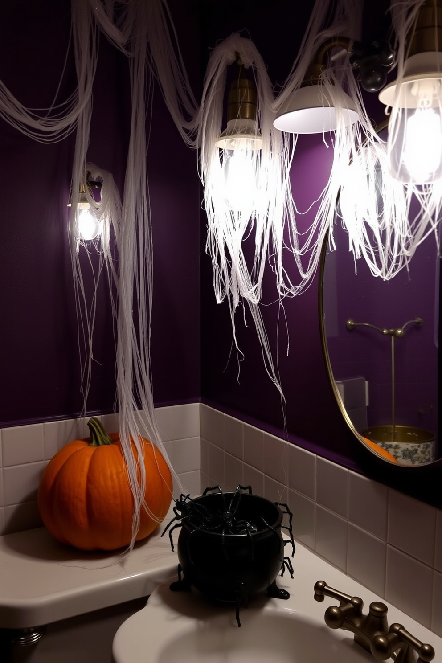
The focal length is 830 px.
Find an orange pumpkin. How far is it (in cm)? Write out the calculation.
Position in the image: (100, 493)
Opposite edges: (38, 503), (170, 479)
Apparent span = √((170 - 38)² + (503 - 479)²) = 134 px
True span ≈ 23.3 cm
Distance from the camera = focal length · true span / apparent span = 830 · 23.3 / 134 = 144.3 cm
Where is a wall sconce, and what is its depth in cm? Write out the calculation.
Position in the image: (240, 145)
Opposite edges: (238, 56), (239, 211)
Apparent span = √((239 - 238)² + (211 - 56)²) = 155 px
True span ≈ 24.0 cm
Distance from the camera = focal length · true span / apparent span = 830 · 24.0 / 155 = 128.5 cm
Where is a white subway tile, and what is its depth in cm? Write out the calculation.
Position in the image: (409, 585)
Opposite edges: (391, 546), (427, 628)
Apparent span = √((427 - 391)² + (628 - 546)²) = 90 px
True span ≈ 13.1 cm
Distance from the camera = focal length · true span / apparent span = 830 · 13.1 / 90 = 120.8 cm
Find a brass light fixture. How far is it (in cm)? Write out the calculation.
Position in the image: (316, 99)
Opposite edges: (301, 133), (342, 37)
Apparent span = √((342 - 301)² + (133 - 37)²) = 104 px
True span ≈ 14.6 cm
Distance from the camera = focal length · true span / apparent span = 830 · 14.6 / 104 = 116.5 cm
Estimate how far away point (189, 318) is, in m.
1.752
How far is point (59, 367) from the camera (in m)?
1.589
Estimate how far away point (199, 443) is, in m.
1.780
